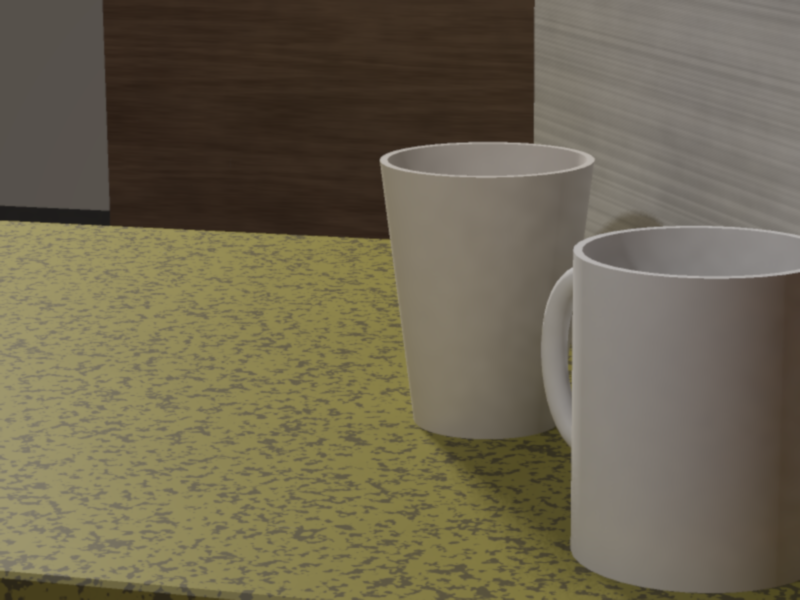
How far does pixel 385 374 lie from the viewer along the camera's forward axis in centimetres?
108.5

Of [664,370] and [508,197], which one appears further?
[508,197]

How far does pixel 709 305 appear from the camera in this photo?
0.773m

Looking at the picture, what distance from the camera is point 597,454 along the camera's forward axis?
80.6cm

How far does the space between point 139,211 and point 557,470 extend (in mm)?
820

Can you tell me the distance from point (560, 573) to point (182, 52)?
3.017 feet

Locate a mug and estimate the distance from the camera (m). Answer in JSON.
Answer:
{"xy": [681, 405], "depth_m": 0.782}

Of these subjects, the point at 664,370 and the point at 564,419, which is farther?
the point at 564,419

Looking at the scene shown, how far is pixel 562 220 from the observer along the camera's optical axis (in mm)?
960

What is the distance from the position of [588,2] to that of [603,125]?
58 mm

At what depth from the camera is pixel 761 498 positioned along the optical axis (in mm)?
791

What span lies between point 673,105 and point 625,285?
0.241 metres

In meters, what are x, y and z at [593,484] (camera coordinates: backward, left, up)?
(-0.811, -0.067, -0.064)

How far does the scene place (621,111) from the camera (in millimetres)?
1060

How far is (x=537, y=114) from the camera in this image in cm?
115.5

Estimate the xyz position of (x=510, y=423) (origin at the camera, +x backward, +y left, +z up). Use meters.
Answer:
(-0.978, -0.046, -0.051)

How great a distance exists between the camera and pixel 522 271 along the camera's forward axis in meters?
0.957

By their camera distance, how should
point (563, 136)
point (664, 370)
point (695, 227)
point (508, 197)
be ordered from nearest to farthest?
point (664, 370) < point (695, 227) < point (508, 197) < point (563, 136)
